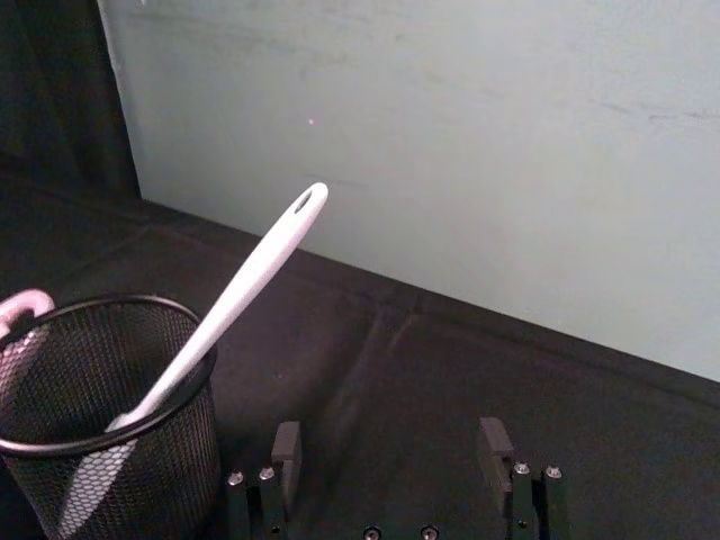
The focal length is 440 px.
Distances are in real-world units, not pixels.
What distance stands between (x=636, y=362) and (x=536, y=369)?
8.5cm

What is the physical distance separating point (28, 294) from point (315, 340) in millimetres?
189

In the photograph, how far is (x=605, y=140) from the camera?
0.57 meters

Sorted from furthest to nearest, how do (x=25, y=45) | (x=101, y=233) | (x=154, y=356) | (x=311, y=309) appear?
(x=25, y=45) → (x=101, y=233) → (x=311, y=309) → (x=154, y=356)

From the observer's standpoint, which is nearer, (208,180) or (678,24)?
(678,24)

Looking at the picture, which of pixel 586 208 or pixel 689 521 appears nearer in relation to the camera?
pixel 689 521

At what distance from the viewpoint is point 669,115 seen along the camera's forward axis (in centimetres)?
52.7

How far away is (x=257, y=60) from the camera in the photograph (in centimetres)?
70.4

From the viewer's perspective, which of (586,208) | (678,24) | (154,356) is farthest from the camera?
(586,208)

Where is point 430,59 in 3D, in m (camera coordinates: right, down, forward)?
(0.097, -0.289, 0.602)

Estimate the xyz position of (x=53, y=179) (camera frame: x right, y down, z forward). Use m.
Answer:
(-0.374, -0.112, 0.537)

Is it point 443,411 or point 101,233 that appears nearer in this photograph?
point 443,411

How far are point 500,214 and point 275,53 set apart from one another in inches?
16.87

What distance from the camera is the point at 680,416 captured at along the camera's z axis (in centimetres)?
31.1

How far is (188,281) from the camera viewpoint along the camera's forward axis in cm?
39.9

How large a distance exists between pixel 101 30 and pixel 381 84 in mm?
520

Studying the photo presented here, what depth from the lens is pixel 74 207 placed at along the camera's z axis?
1.595 ft

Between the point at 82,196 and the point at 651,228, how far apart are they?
72.2 centimetres

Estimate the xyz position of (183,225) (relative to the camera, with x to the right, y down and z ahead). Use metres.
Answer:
(-0.187, -0.048, 0.471)

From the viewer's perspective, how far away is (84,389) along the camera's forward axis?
0.720ft

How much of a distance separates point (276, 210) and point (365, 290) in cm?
48.2

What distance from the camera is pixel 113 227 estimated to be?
1.510ft

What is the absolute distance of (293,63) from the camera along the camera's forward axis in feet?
2.25
